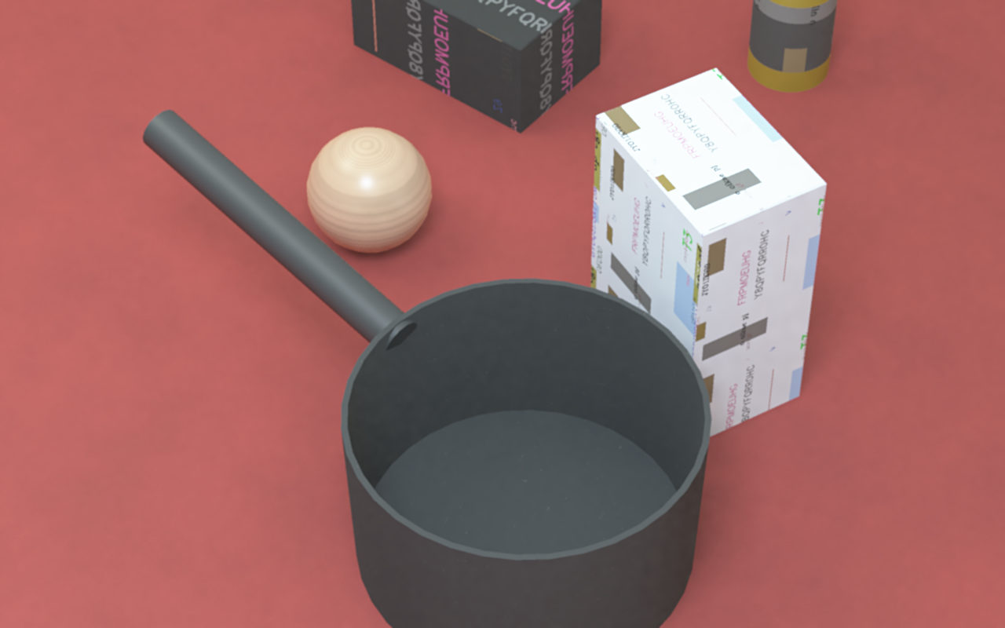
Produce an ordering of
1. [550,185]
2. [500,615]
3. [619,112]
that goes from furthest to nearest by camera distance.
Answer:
[550,185] > [619,112] > [500,615]

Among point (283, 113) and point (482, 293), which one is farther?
point (283, 113)

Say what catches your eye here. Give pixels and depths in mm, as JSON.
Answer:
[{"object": "box", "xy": [710, 236], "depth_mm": 1129}, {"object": "ball", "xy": [369, 190], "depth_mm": 1283}]

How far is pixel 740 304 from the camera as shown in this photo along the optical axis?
1.178 meters

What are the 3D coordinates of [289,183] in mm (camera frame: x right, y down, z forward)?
(-118, -73, 1368)

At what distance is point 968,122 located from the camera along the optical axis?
4.594ft

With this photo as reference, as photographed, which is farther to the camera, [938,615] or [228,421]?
[228,421]

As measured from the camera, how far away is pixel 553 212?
135.2 cm

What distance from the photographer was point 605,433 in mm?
1238

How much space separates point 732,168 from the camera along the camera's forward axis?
1155mm

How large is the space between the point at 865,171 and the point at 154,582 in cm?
46.6

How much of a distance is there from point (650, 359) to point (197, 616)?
0.248 metres

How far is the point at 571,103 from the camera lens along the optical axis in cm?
141.2

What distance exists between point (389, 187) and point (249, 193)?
0.107m

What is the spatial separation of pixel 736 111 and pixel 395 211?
0.204 meters

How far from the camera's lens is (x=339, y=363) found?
127.6 centimetres

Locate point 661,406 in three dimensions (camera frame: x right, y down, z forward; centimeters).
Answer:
(7.7, 4.5, 119.5)

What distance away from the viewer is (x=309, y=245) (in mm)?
1187
